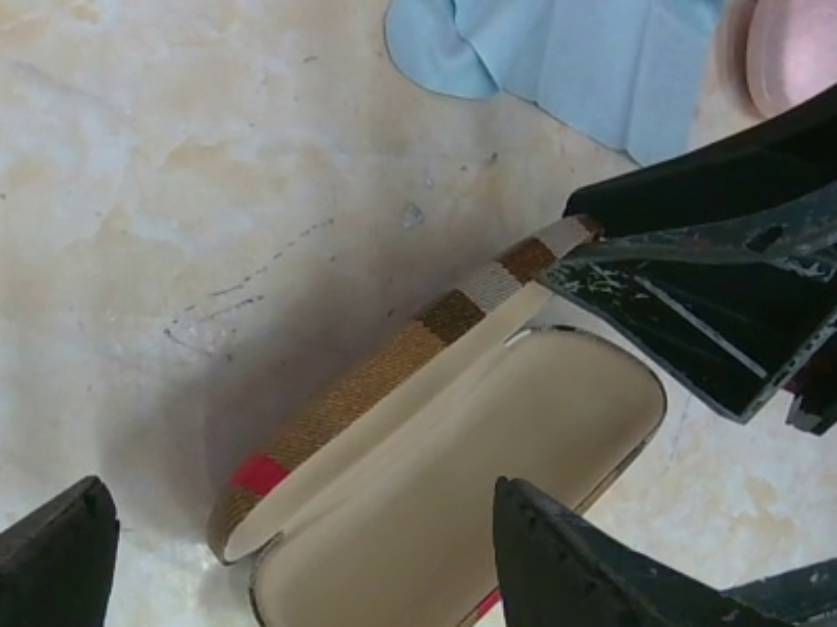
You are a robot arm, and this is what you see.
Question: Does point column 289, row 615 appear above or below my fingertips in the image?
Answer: below

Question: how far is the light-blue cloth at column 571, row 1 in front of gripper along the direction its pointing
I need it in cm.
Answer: 23.6 cm

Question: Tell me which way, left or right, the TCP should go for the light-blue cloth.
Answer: right

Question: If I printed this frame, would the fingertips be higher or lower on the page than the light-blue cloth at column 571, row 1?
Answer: lower

